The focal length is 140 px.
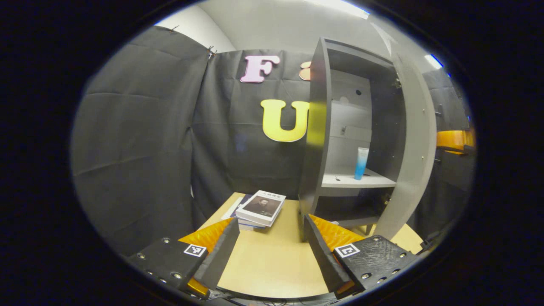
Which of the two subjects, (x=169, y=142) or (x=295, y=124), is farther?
(x=295, y=124)

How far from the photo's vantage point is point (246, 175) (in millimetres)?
985

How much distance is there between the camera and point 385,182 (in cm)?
41.0

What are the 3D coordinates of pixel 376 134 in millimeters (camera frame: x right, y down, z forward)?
(564, -128, 563)

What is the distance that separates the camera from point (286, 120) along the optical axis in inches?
36.91

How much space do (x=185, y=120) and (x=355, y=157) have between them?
110.0cm

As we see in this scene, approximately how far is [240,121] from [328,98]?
69.9 centimetres

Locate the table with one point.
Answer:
(272, 264)

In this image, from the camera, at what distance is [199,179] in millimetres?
915

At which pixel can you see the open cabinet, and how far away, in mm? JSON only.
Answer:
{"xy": [352, 140], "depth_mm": 640}

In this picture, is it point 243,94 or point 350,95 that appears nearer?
point 350,95

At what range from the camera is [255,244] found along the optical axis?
464mm

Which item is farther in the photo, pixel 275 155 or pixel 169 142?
pixel 275 155

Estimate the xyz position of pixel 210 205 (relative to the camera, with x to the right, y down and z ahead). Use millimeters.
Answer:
(-499, 462, 958)

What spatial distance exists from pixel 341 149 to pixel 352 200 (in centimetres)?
36.7

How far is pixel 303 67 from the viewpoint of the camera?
891mm

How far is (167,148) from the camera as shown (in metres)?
0.65

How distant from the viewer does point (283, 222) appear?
64.7 centimetres

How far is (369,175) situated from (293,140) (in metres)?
0.57
